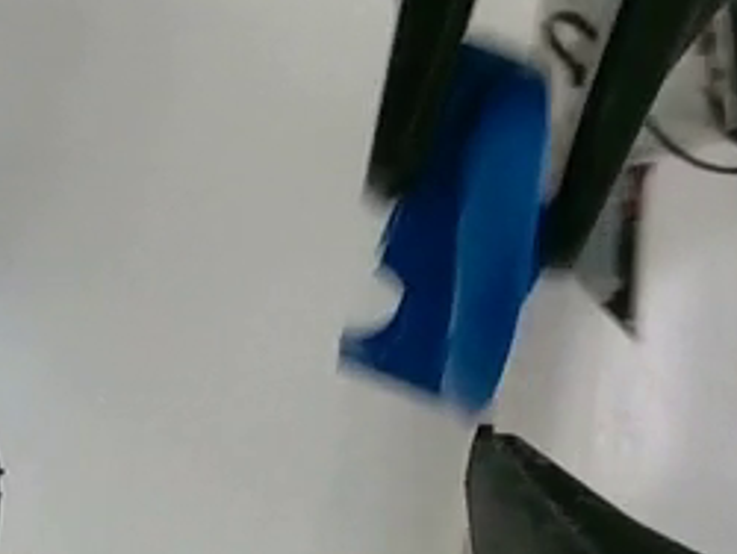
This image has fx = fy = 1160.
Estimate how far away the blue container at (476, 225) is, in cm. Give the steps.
True span ≈ 4.4 cm
Edge pixels: (410, 386), (535, 65)
Span in the image = √((535 − 410)² + (386 − 65)²) = 344 px
Depth = focal length × true span ÷ span in the image = 1160 × 4.4 ÷ 344 = 14.8 cm
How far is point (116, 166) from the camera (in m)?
0.376
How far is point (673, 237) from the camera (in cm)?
71.0
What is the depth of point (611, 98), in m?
0.133
